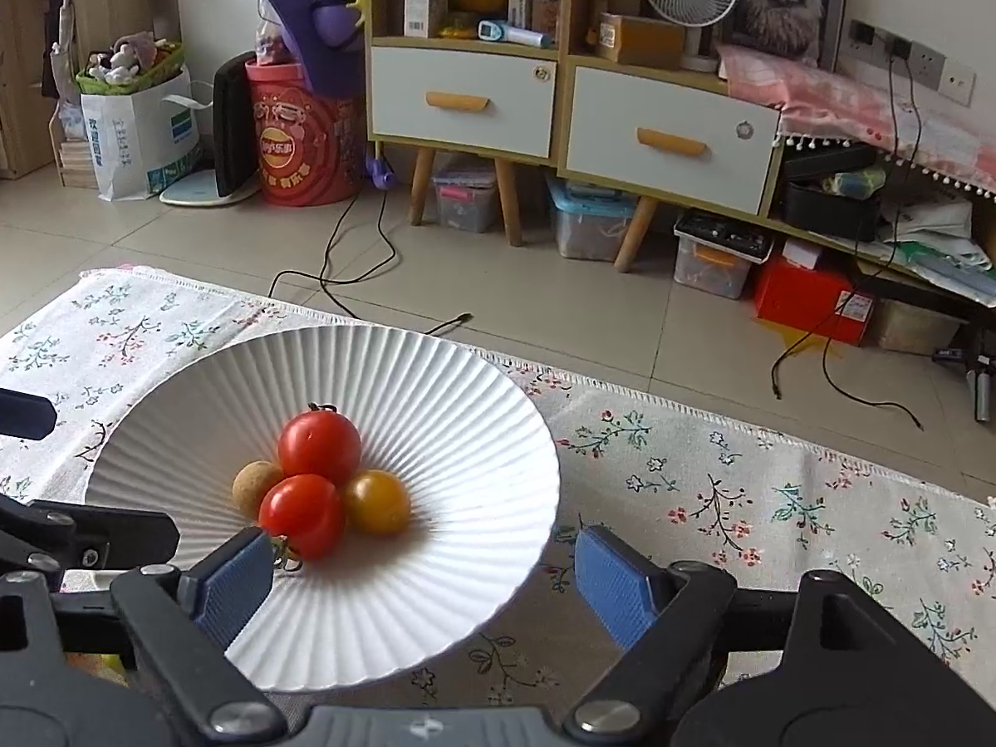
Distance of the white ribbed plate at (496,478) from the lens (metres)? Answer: Looks like 0.264 m.
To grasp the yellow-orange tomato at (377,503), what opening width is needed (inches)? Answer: The yellow-orange tomato at (377,503): about 1.1 in.
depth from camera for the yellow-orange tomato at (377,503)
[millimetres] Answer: That's 256 mm.
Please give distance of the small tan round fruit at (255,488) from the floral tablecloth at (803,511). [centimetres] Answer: It's about 27.7 cm.
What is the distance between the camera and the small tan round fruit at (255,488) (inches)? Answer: 10.4 in.
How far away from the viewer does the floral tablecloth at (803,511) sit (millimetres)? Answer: It's about 280 mm away.
